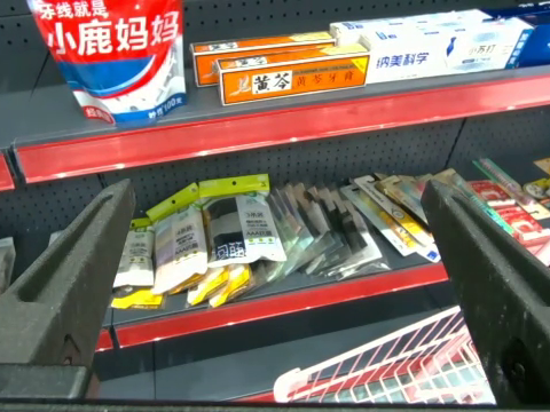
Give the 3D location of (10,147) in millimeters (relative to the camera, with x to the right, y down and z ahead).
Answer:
(-286, -64, 389)

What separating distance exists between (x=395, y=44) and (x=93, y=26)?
0.335 metres

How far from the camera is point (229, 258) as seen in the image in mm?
667

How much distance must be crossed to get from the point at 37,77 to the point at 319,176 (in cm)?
61.4

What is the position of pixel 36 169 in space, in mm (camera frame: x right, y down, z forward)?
(-262, -40, 396)

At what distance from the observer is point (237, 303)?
0.698m

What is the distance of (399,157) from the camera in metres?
0.958

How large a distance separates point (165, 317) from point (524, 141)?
998 mm

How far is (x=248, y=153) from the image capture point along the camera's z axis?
0.821m

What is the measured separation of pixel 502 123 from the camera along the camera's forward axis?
0.980m

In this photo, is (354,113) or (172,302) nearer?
(354,113)

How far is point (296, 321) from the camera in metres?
1.077

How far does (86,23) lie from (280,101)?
0.708ft

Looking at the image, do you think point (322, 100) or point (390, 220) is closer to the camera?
point (322, 100)

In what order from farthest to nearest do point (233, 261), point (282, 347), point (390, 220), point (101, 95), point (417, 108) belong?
1. point (282, 347)
2. point (390, 220)
3. point (233, 261)
4. point (417, 108)
5. point (101, 95)

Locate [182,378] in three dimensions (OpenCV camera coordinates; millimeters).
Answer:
(-237, 441, 956)

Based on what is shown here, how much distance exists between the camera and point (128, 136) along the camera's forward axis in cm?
40.7

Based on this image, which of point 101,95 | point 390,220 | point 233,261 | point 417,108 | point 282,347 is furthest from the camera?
point 282,347

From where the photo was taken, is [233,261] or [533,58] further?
[233,261]

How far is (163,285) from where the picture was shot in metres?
0.690

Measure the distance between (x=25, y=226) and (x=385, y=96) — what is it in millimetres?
779

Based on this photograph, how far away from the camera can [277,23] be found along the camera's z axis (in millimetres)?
664
